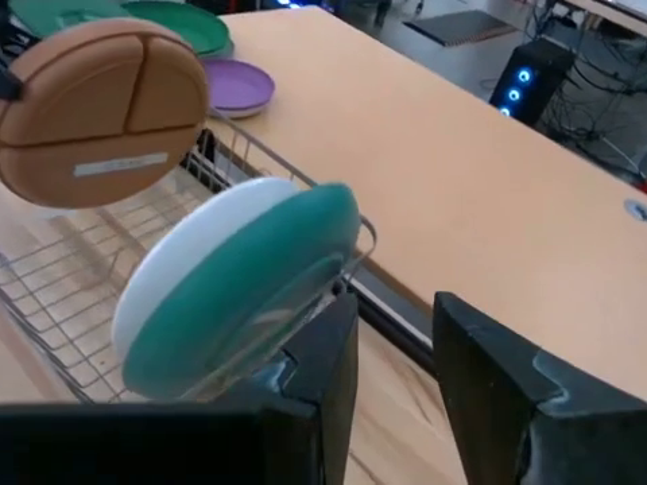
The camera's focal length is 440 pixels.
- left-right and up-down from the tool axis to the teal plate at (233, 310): 9cm left and 9cm down
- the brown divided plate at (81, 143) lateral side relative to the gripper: left
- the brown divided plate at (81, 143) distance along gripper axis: 24cm
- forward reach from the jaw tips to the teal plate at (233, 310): 16cm
